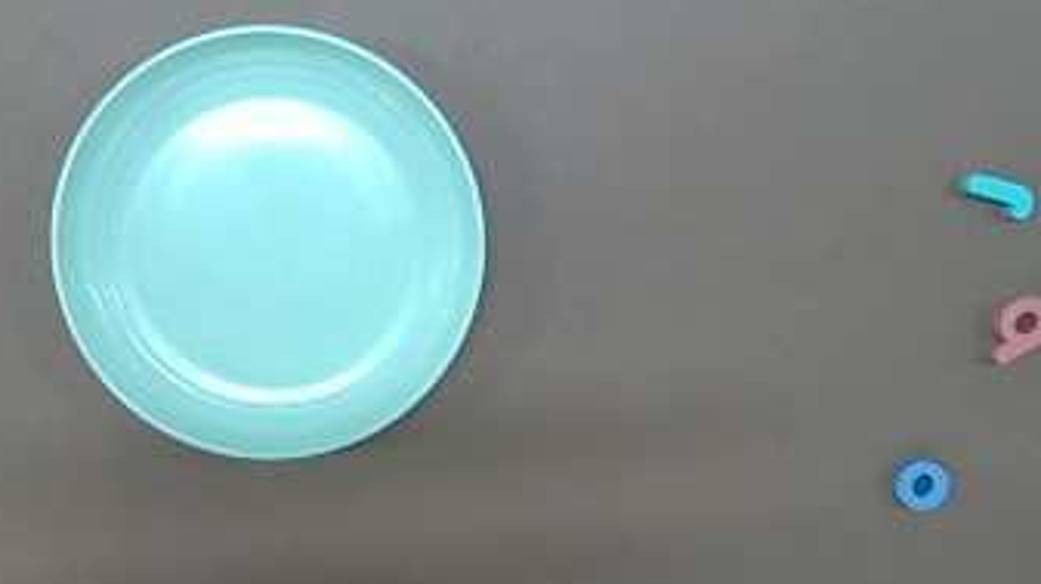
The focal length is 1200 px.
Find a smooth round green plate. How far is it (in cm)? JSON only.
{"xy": [270, 224], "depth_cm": 56.5}
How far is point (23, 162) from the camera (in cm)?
56.5
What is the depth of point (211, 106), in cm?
55.6
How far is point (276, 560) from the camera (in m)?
0.593
